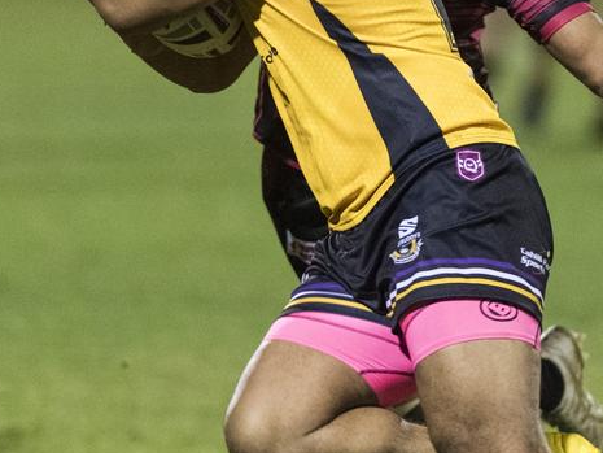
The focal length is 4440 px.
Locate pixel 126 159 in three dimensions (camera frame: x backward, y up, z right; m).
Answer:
(-28.26, 0.43, -1.12)

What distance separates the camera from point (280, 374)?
1019 cm

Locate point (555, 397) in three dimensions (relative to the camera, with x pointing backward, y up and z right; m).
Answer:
(-11.44, -0.44, 0.65)

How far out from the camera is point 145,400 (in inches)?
670

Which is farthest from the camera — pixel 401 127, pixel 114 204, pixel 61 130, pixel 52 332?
pixel 61 130

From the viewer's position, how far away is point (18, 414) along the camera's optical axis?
16599 millimetres

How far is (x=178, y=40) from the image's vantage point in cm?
1100

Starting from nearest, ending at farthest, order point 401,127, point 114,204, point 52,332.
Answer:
point 401,127 → point 52,332 → point 114,204

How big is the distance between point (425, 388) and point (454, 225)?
42 centimetres

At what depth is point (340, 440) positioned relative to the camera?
10235 millimetres

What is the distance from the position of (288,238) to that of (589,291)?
29.0 feet

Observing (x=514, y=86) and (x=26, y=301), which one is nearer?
(x=26, y=301)

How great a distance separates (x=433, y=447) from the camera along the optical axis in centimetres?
996

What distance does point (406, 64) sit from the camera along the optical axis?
10.1 metres

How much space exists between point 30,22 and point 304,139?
33968 mm

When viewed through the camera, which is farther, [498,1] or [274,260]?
[274,260]

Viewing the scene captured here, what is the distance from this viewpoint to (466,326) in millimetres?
9639

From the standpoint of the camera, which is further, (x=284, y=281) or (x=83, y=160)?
(x=83, y=160)

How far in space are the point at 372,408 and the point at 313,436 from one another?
0.30 meters

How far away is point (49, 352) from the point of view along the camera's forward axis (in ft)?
61.0

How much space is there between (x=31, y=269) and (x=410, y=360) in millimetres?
11894

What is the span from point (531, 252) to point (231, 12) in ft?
4.08

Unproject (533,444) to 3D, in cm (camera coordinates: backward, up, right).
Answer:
(-952, -47, 50)
